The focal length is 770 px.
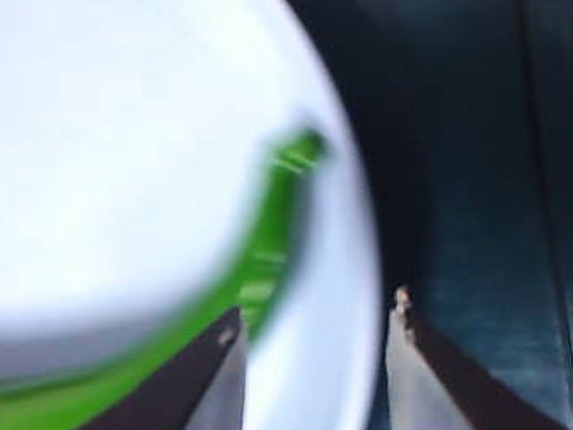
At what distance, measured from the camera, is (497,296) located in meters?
0.17

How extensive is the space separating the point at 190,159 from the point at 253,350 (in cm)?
5.0

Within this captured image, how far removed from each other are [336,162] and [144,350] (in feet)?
0.22

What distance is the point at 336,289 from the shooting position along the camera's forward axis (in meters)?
0.17

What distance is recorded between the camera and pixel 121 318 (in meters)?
0.21

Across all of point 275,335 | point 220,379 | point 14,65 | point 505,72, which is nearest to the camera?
point 220,379

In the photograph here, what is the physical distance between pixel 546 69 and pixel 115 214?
0.12 meters

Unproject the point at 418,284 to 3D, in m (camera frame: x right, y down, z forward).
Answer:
(0.031, 0.016, 0.178)

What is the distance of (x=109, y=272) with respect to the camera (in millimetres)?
212

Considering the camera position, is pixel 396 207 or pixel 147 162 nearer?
pixel 396 207

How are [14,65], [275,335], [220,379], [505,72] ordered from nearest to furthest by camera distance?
[220,379]
[505,72]
[275,335]
[14,65]

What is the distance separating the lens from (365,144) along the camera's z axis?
180 mm

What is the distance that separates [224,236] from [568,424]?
0.296 ft

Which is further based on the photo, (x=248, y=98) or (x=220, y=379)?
(x=248, y=98)

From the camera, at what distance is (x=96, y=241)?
21.3cm

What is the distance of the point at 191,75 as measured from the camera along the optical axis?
188 millimetres

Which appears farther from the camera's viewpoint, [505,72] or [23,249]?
[23,249]

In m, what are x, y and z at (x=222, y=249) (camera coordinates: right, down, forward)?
(-0.016, 0.009, 0.194)

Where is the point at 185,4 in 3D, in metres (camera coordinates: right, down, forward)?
(-0.024, -0.050, 0.182)

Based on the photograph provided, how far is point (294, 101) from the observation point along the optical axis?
0.17 m

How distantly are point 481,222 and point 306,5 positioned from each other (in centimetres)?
6.6

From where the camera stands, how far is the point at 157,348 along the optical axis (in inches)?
7.33

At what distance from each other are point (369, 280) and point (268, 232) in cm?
2.5
